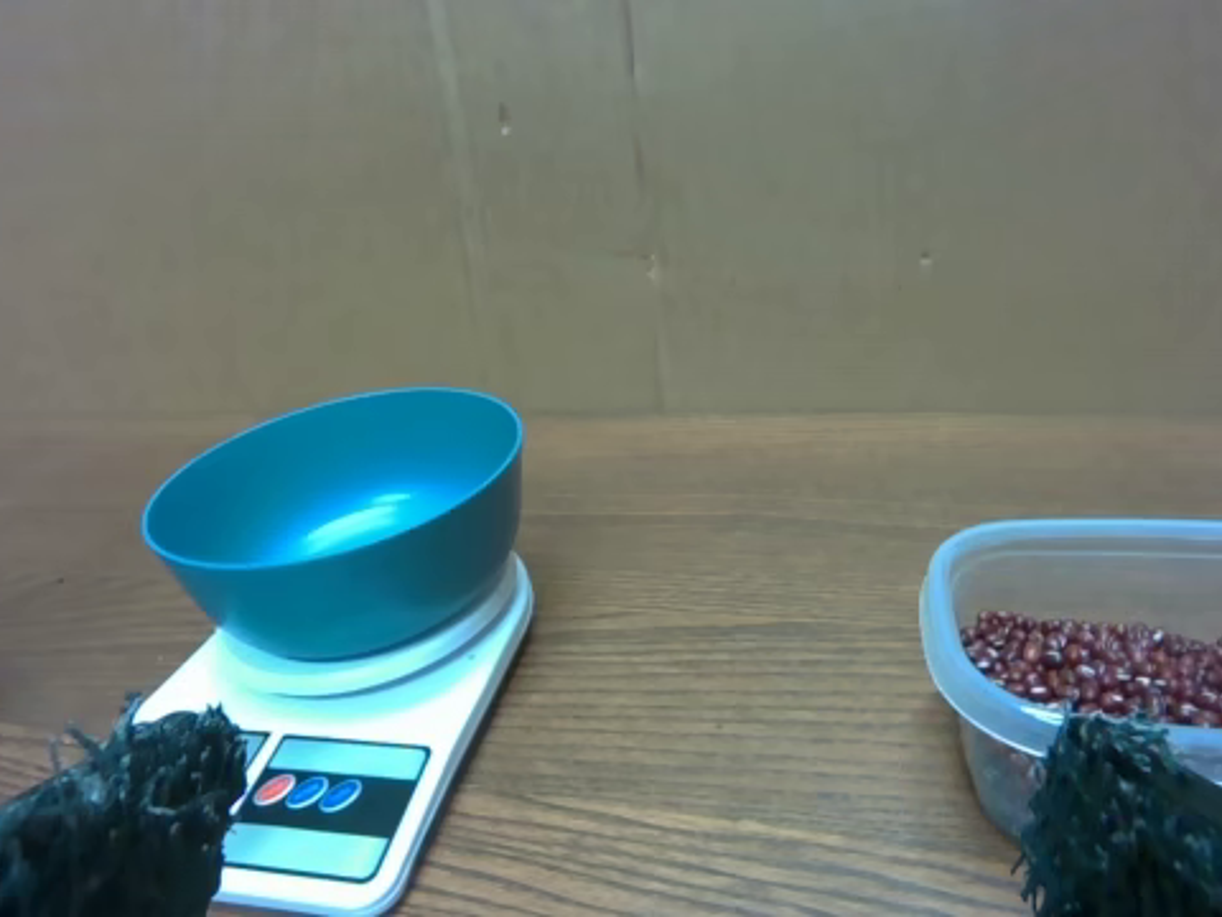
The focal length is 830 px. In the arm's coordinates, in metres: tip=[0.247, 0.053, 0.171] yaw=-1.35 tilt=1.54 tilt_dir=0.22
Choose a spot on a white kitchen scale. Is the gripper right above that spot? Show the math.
White kitchen scale: pixel (357, 724)
Going straight down, the gripper lands: below the image
Error right in the image ≈ -0.137 m
Error up in the image ≈ 0.183 m
Image right, in the arm's axes = (cos(yaw), sin(yaw)) = (cos(-1.35), sin(-1.35)) = (0.219, -0.976)
Image up, in the arm's axes = (-sin(yaw), cos(yaw)) = (0.976, 0.219)
Move = error right × image right + error up × image up = -0.137 × (0.219, -0.976) + 0.183 × (0.976, 0.219) = (0.149, 0.174) m
New position = tip + move = (0.247, 0.053) + (0.149, 0.174) = (0.396, 0.227) m
Length of the move = √(0.149² + 0.174²) = 0.229 m
Lined up (within 0.02 m)? 0.229 ≥ 0.02, so no
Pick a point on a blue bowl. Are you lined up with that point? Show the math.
Blue bowl: pixel (334, 526)
Going straight down, the gripper lands: below the image
Error right in the image ≈ -0.184 m
Error up in the image ≈ 0.306 m
Image right, in the arm's axes = (cos(yaw), sin(yaw)) = (cos(-1.35), sin(-1.35)) = (0.219, -0.976)
Image up, in the arm's axes = (-sin(yaw), cos(yaw)) = (0.976, 0.219)
Move = error right × image right + error up × image up = -0.184 × (0.219, -0.976) + 0.306 × (0.976, 0.219) = (0.258, 0.247) m
New position = tip + move = (0.247, 0.053) + (0.258, 0.247) = (0.505, 0.300) m
Length of the move = √(0.258² + 0.247²) = 0.357 m
Lined up (within 0.02 m)? 0.357 ≥ 0.02, so no
